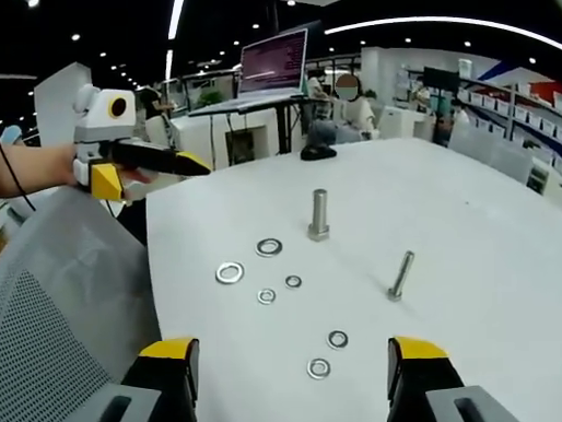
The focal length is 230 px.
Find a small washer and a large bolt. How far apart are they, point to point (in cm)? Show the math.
Small washer: pixel (269, 247), depth ≈ 30.1 cm
Large bolt: pixel (317, 231), depth ≈ 30.3 cm
Offset across the image ≈ 6.7 cm
Depth offset = 30.3 - 30.1 = 0.2 cm
Total distance = √(offset across the image² + depth offset²) = √(6.7² + 0.2²) = 6.7 cm
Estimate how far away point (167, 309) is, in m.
0.221
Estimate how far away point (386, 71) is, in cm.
347.6
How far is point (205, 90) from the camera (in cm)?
387.7
